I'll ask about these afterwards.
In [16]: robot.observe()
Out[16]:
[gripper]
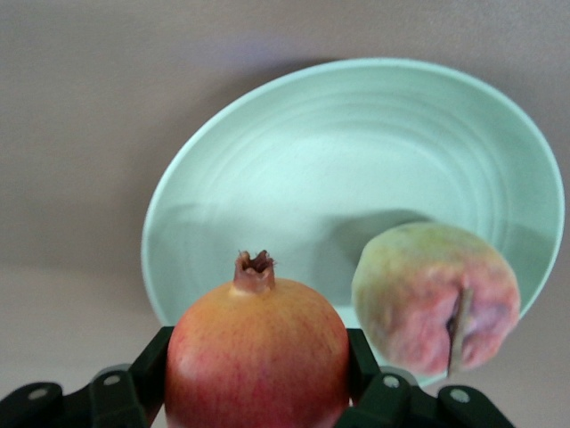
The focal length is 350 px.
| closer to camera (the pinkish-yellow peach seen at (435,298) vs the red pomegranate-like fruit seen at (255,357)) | The red pomegranate-like fruit. |
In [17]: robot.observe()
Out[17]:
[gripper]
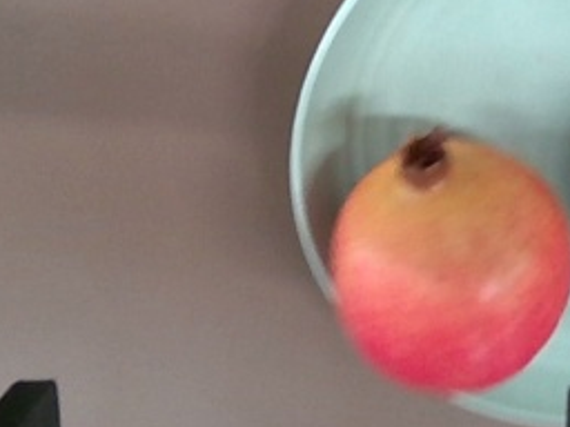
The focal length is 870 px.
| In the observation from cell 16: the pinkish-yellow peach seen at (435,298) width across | 8 centimetres. |
